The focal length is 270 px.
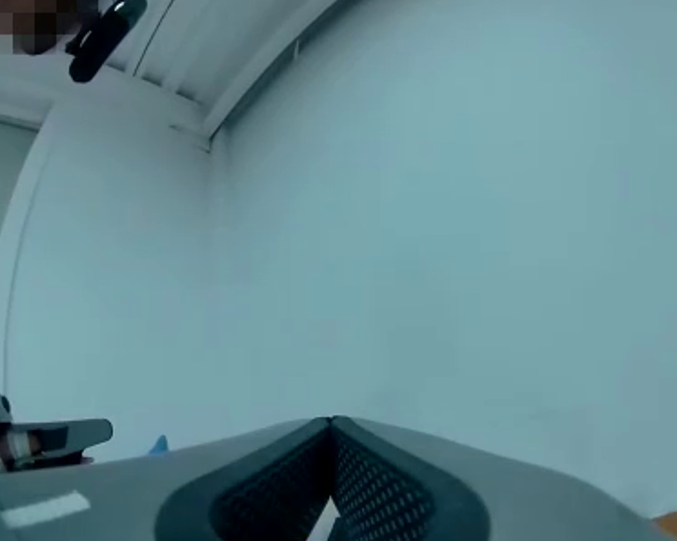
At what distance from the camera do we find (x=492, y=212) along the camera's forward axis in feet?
2.024

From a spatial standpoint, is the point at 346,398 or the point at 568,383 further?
the point at 346,398

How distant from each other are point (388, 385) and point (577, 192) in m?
0.676

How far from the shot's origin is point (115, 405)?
846 mm

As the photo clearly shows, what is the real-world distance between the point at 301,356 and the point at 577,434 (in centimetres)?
84.0

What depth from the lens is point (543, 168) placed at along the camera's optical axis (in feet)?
1.784

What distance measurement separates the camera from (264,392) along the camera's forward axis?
1.063 meters

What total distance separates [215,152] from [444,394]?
1807mm

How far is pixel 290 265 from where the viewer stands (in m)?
1.063

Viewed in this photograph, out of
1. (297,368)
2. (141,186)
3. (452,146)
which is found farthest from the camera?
(141,186)

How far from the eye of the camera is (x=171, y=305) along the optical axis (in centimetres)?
118.1

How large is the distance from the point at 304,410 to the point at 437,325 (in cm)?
57.5

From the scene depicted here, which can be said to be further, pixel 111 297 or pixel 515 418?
pixel 111 297

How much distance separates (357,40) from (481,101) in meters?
0.729

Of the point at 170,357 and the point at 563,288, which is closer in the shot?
the point at 563,288

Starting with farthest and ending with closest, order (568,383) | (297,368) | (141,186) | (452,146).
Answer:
(141,186), (297,368), (452,146), (568,383)

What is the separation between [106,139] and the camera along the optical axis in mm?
1133

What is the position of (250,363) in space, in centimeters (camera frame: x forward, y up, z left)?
(114.8, -41.0, 39.3)

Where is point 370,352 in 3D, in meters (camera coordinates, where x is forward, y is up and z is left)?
(0.780, -0.240, -0.094)

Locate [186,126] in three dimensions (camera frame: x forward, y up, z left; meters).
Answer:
(1.522, 0.924, 0.960)

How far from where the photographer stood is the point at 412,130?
2.622 ft

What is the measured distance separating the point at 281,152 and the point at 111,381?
1.249 metres

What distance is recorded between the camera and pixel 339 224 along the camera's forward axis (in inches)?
36.76
